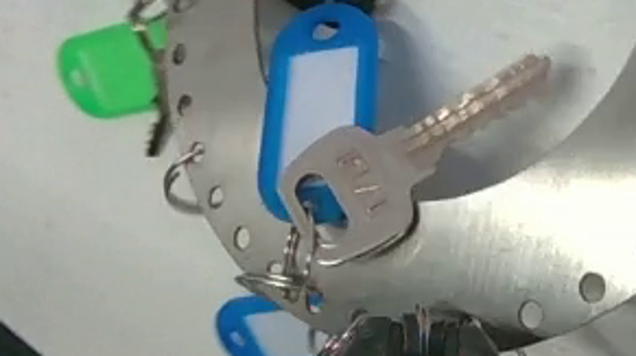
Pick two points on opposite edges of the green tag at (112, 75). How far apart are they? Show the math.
Physical size ≈ 2.3 cm
Opposite edges: (109, 25), (115, 117)
Size in the image = √((115 - 109)² + (117 - 25)²) = 92 px
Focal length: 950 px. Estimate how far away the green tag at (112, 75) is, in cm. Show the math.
Depth = focal length · physical size / size in the image = 950 · 2.3 / 92 = 23.8 cm
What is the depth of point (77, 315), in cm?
27.0
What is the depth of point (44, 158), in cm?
26.7
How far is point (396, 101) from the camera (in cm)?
19.9
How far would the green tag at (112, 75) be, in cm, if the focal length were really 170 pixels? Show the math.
Depth = focal length · physical size / size in the image = 170 · 2.3 / 92 = 4.2 cm
